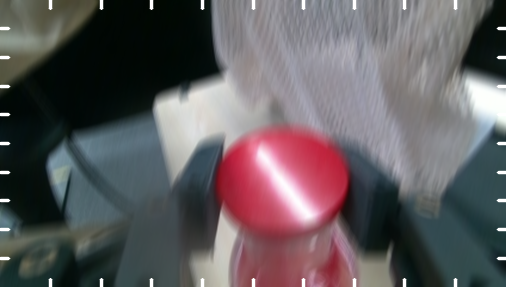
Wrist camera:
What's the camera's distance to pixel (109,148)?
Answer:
1.609m
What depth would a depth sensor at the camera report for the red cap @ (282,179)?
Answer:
0.081m
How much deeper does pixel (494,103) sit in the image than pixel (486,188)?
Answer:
0.109m
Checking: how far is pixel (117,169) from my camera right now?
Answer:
1.456m
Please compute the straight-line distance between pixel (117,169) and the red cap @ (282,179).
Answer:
1.580m
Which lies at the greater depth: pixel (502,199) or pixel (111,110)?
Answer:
Pixel (111,110)
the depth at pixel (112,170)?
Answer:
1.455m
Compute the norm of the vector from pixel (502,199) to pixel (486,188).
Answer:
0.016m
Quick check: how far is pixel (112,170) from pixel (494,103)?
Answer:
1.583m
